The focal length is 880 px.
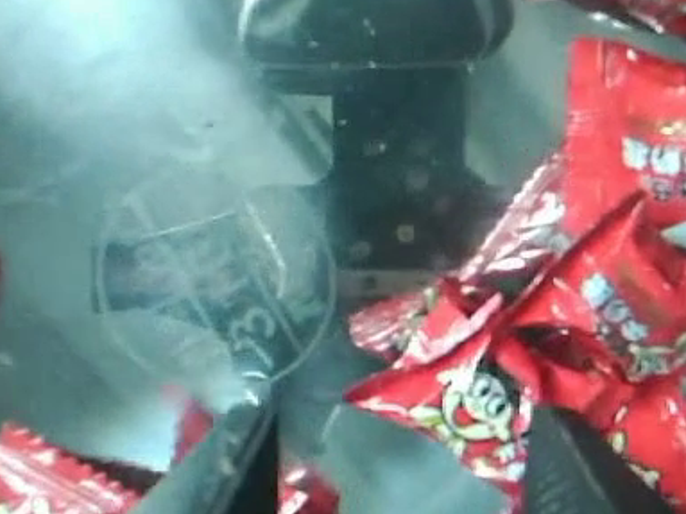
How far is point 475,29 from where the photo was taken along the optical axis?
0.420 ft

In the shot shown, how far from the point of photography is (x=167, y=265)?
14.1 centimetres

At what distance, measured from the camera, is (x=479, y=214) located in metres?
0.136

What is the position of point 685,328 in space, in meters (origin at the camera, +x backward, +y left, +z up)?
(-0.128, -0.051, -0.011)

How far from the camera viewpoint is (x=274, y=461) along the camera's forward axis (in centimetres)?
11.3

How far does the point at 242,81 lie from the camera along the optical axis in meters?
0.133

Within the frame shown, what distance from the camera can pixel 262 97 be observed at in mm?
133

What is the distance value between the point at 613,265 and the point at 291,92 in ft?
0.177

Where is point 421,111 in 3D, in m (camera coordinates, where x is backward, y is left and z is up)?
(-0.132, -0.012, 0.022)

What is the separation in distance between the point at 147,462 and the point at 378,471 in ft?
0.125

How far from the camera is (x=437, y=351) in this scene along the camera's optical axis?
0.135 metres

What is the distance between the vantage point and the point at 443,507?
0.149 metres

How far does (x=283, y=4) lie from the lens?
0.425 ft

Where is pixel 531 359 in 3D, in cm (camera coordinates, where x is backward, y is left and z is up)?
(-13.1, -2.8, -1.5)

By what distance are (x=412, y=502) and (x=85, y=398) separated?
0.056 m

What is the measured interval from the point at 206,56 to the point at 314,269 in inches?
1.42

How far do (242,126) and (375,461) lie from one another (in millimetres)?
59
